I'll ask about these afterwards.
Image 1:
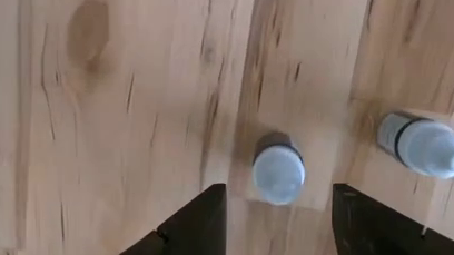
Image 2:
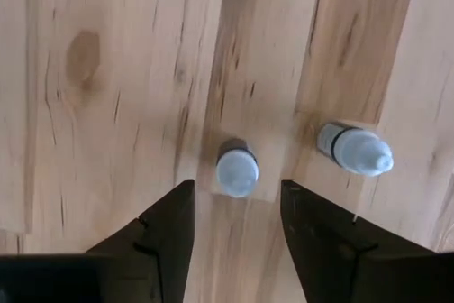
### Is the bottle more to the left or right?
right

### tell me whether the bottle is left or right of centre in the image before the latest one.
right

